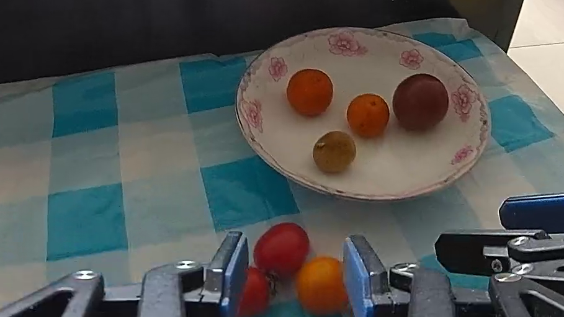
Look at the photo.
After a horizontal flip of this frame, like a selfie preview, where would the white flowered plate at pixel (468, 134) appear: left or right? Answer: left
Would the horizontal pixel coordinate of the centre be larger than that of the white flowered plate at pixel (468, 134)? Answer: no
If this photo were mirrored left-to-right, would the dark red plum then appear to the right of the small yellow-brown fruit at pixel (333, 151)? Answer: no
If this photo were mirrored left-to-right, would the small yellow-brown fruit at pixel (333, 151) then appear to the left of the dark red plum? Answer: no
